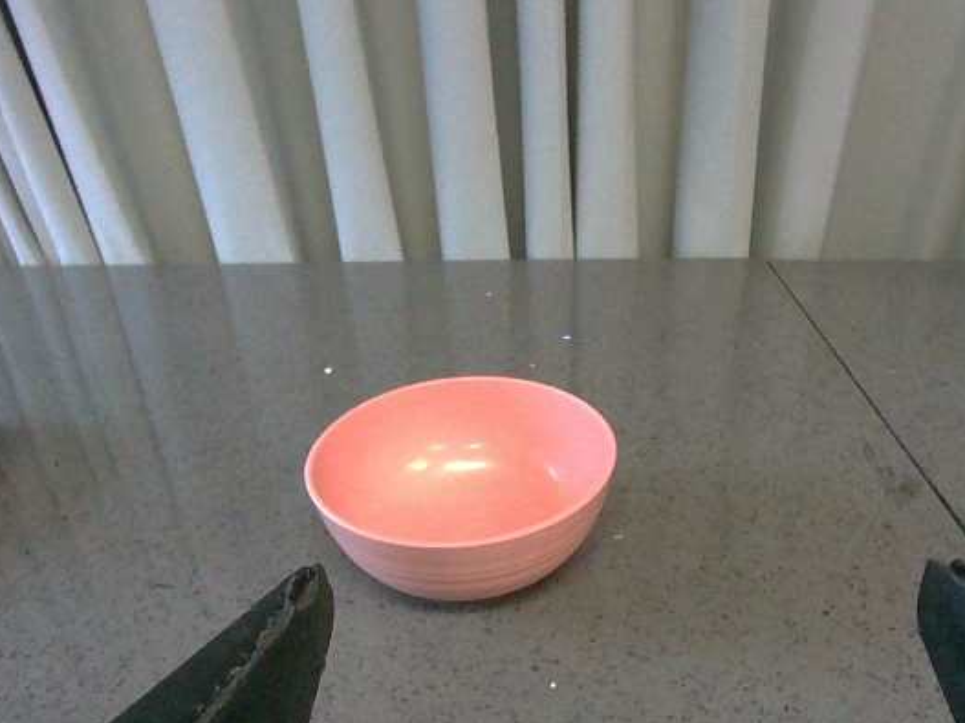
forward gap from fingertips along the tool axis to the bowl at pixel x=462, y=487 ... 23cm
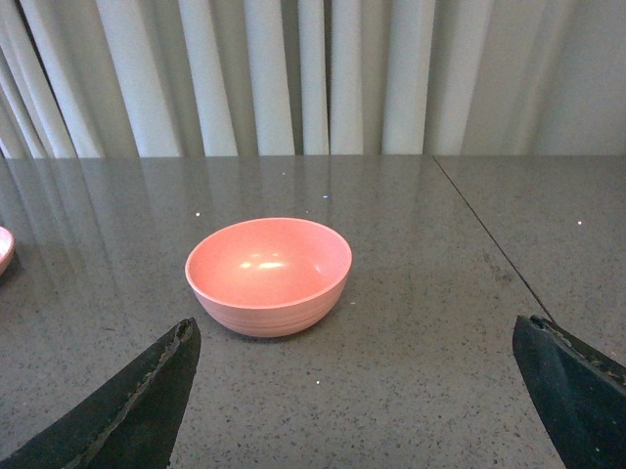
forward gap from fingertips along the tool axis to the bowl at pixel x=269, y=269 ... 24cm
